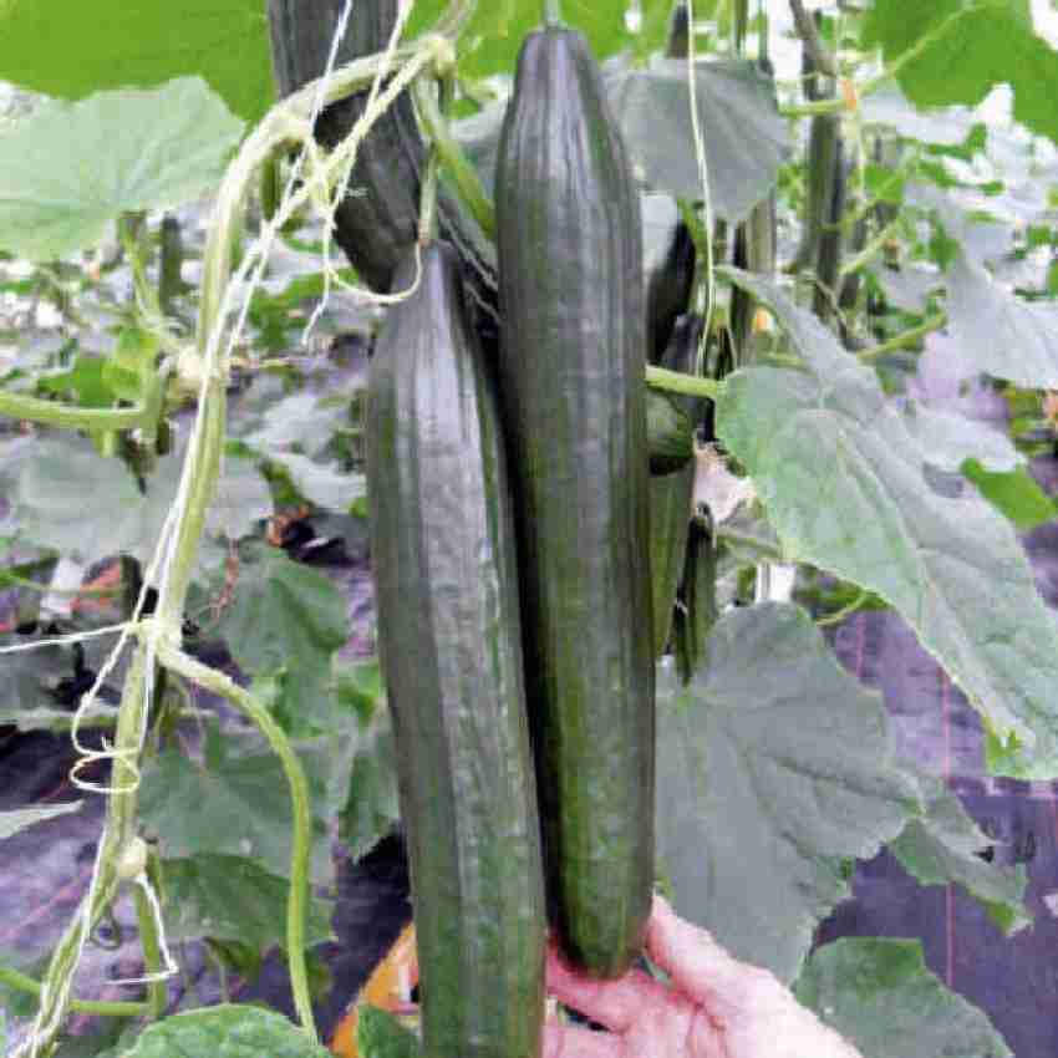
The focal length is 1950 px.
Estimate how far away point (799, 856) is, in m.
0.825
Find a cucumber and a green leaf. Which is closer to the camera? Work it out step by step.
Cucumber: at (578, 489), depth ≈ 67.4 cm
Green leaf: at (772, 783), depth ≈ 84.2 cm
Compare the depths: 67.4 < 84.2
Closer: cucumber
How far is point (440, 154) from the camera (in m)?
0.651
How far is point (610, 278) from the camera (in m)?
0.670
